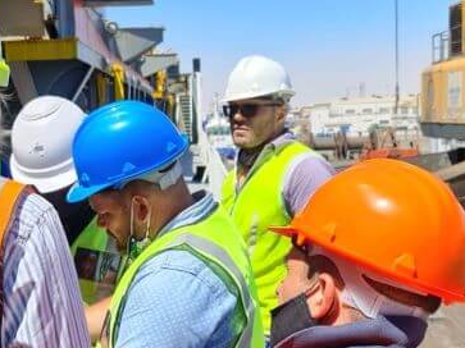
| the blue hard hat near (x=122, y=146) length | 0.3 m |
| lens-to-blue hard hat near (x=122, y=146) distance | 2.2 m |
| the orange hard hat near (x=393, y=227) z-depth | 1.5 m |
